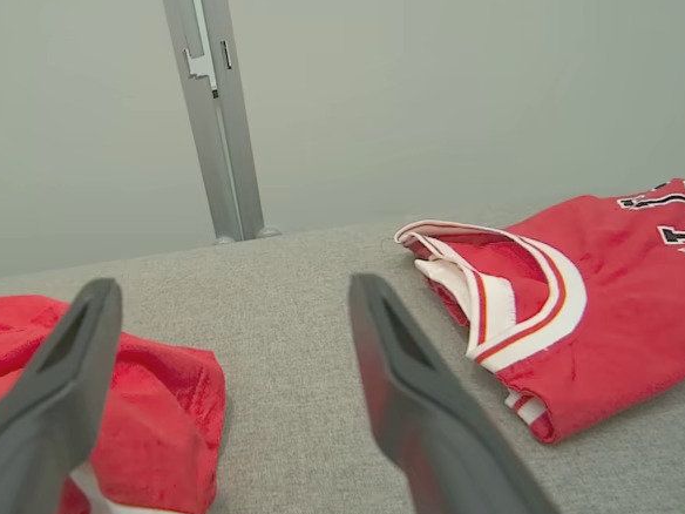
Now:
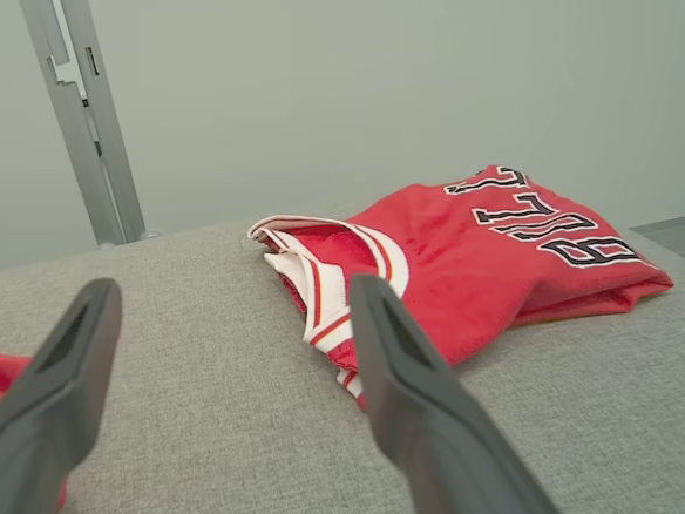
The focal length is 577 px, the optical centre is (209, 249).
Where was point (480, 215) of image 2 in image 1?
[666, 233]
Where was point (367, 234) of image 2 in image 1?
[534, 246]
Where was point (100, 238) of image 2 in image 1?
[219, 232]
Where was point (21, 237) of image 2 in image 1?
[143, 226]
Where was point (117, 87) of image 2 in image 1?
[248, 80]
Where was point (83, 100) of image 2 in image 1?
[214, 92]
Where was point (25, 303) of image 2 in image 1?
[162, 292]
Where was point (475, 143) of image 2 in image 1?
[631, 153]
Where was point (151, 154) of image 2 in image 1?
[277, 150]
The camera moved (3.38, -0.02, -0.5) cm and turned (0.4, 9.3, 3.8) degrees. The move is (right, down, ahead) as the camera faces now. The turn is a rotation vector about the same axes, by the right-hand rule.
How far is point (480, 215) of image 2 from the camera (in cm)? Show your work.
Same point in image 1: (666, 233)
Lens distortion: too large to triangulate
Depth by eye ~ 37.5 cm
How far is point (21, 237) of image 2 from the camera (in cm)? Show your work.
Same point in image 1: (143, 226)
Lens distortion: small
With the camera's turn undone = (143, 226) rotated by (-0.4, -9.3, -3.8) degrees = (44, 237)
Disparity in x = 44 - 21 = 23 px
Pixels from centre = 44 - 209 = -165 px
Depth = (focal length * move right - pixels from centre * move ahead) / disparity = (577 * 3.38 - (-165) * (-0.5)) / 23 = (1950.26 - 82.5) / 23 = 1867.76 / 23 = 81.2 cm
